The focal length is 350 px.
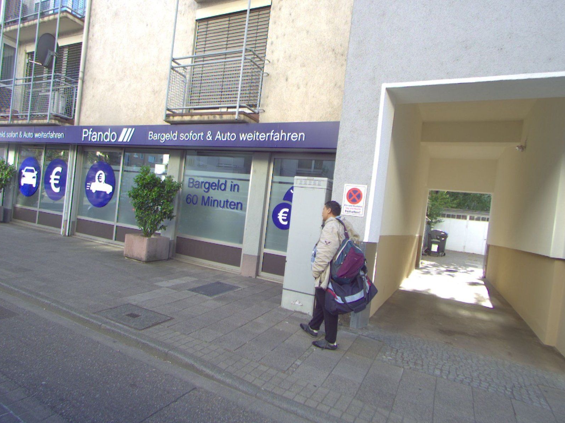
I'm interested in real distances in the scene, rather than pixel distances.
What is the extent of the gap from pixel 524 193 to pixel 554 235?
115 inches

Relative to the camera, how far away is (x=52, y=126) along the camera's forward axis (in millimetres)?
9163

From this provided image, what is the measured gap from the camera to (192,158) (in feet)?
26.8

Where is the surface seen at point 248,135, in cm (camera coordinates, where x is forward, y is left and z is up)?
(653, 65, 138)

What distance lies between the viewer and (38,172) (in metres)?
10.3

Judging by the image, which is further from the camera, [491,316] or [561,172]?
[491,316]

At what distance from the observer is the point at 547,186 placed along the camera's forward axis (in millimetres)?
5845

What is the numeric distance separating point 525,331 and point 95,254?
8144mm

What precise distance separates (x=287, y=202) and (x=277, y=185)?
475 millimetres

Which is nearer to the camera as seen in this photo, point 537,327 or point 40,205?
point 537,327

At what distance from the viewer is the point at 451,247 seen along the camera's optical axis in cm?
2731

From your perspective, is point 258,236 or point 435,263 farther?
point 435,263

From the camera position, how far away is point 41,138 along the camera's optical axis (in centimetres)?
932

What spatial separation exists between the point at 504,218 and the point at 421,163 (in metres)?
2.61

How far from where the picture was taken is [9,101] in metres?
10.0

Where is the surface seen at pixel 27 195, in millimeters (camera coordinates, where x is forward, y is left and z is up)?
(10456, 7975, 493)

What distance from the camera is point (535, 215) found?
21.2 ft

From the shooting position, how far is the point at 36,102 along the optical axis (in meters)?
9.34

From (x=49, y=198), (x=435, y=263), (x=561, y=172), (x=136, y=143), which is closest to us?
(x=561, y=172)

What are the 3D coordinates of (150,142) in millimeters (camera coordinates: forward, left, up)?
(7569, 2916, 1459)

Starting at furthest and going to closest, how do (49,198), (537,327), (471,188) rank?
(471,188), (49,198), (537,327)

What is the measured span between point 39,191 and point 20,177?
4.23 feet

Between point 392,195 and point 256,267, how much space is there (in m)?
2.84
